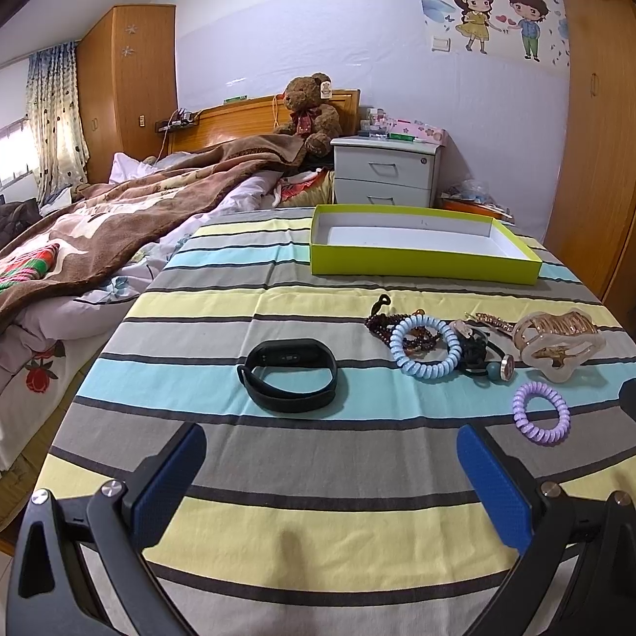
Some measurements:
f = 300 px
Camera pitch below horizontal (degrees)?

37

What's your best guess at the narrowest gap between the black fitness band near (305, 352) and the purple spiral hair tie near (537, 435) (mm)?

123

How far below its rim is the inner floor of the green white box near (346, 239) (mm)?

31

